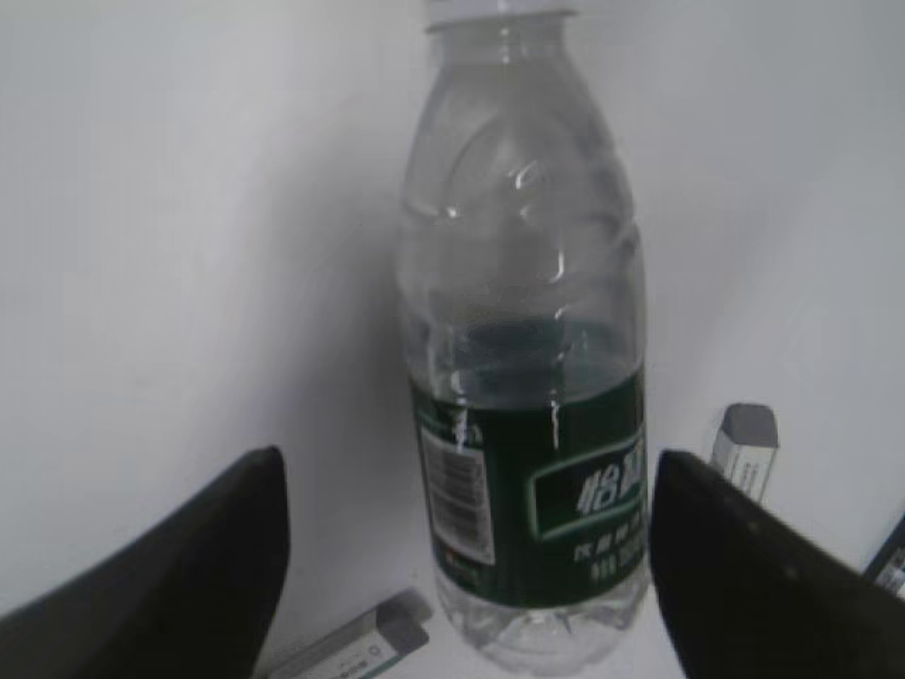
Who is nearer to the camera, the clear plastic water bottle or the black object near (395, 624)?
the clear plastic water bottle
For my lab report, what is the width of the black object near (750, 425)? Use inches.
0.7 inches
